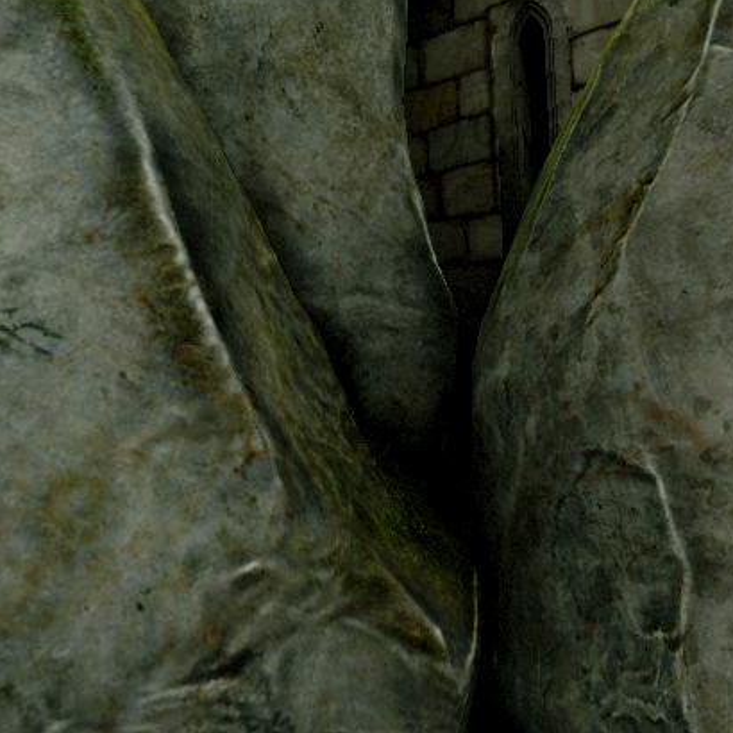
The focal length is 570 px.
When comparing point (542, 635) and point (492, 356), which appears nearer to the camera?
point (542, 635)

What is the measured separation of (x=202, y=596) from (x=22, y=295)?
74 cm

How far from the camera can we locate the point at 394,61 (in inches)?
94.9

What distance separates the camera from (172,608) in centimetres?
110

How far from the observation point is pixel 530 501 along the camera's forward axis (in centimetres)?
171

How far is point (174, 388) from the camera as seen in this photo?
121 centimetres

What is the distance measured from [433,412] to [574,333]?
102 cm

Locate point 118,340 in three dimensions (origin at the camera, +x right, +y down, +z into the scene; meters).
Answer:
(-0.54, -0.06, 1.20)

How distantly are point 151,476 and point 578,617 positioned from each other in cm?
115

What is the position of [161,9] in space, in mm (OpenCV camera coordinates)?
(-740, -1278, 1987)

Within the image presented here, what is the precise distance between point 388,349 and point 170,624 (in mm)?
1501

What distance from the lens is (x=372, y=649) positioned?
135 centimetres

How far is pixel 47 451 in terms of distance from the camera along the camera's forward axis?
1.10 metres

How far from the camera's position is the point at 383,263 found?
238cm

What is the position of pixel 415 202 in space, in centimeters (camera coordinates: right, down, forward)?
(19, -68, 242)

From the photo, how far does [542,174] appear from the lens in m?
2.36

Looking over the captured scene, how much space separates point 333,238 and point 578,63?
6.40ft

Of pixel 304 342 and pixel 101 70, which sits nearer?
pixel 101 70

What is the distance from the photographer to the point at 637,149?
152 centimetres

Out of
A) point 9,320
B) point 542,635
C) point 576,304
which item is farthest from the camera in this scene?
point 542,635

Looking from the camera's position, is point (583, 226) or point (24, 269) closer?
point (24, 269)

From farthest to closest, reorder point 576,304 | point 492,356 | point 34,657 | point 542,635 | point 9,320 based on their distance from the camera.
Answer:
1. point 492,356
2. point 542,635
3. point 576,304
4. point 9,320
5. point 34,657

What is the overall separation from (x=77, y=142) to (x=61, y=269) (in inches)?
12.6
